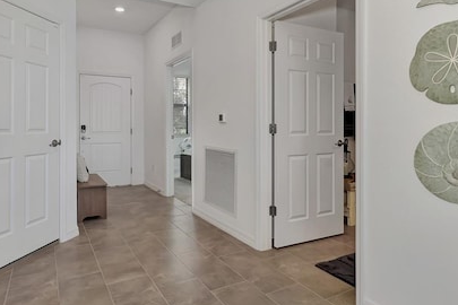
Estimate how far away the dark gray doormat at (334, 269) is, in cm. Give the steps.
Edge pixels: (315, 265), (355, 265)
Actual size ≈ 30.6 cm
Size in the image = 355 - 315 = 40 px
Focal length ≈ 310 px
Depth = focal length × actual size / size in the image = 310 × 30.6 / 40 = 237.2 cm
